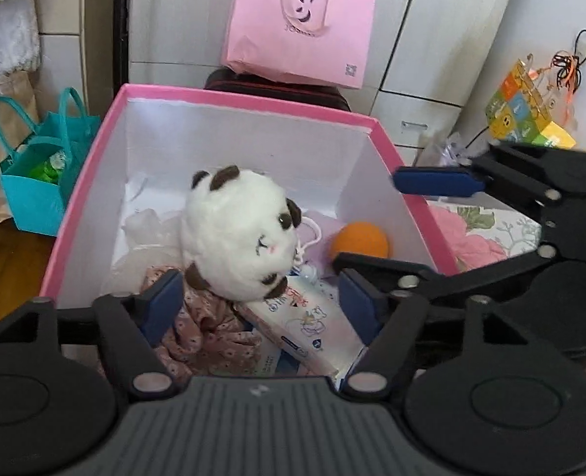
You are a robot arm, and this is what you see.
Looking at this photo, what's the depth of the point at (x=178, y=442), in cm? Answer in JSON.
=> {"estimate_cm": 4.9}
What's the as-the-crow-flies distance from the point at (x=385, y=223) to the point at (x=87, y=177), in cm? Answer in JSON.
=> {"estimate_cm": 20.3}
farther from camera: the point at (x=87, y=177) than the point at (x=444, y=266)? Answer in JSON.
=> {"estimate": false}
What's the depth of the point at (x=119, y=98) in this frame, in cm? Answer in JSON.
=> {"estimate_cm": 21.5}
